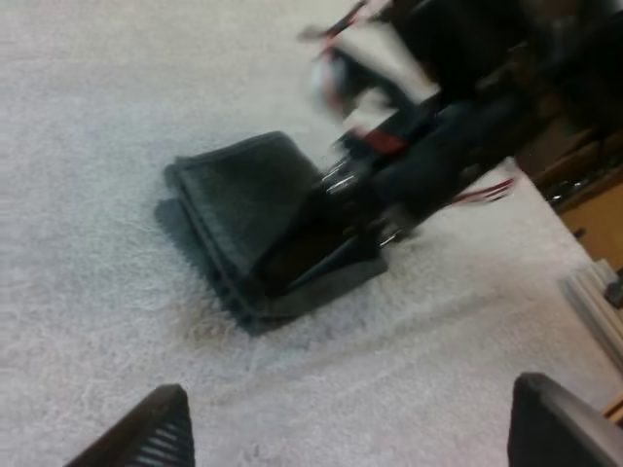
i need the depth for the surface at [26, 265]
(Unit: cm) Approximately 29.3 cm
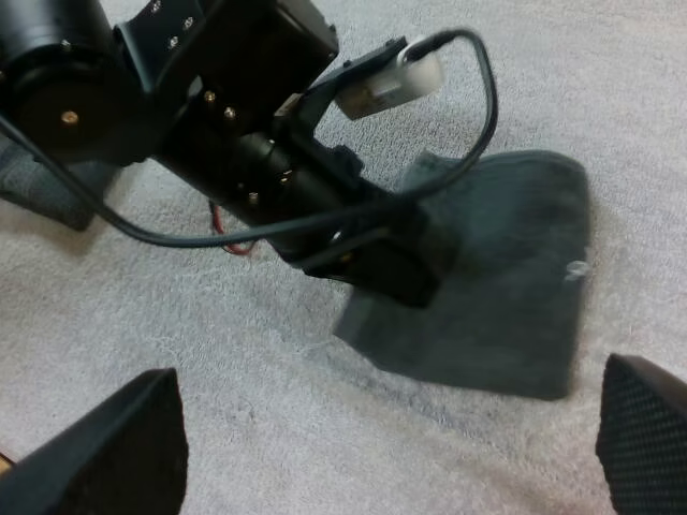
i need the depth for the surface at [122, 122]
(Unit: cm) Approximately 24.9 cm
